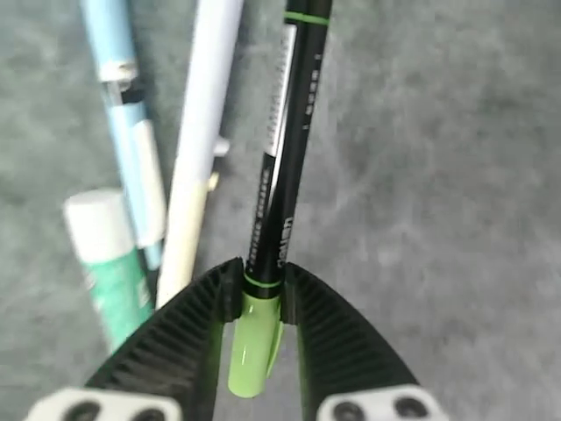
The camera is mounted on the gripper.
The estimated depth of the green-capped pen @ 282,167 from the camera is 10.9 cm.
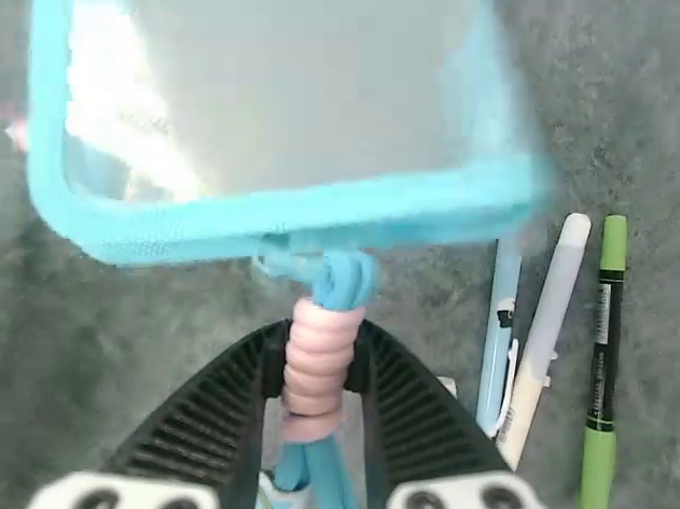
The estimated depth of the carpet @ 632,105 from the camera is 22.5 cm.
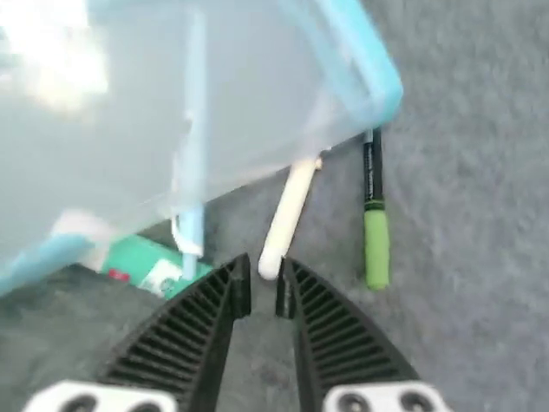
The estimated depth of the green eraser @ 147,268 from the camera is 17.2 cm.
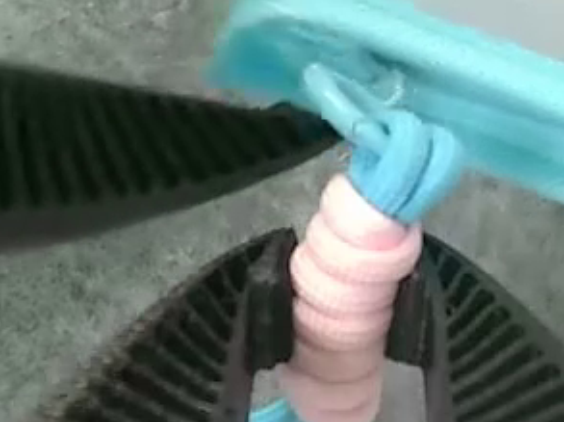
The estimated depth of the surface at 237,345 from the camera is 11.2 cm.
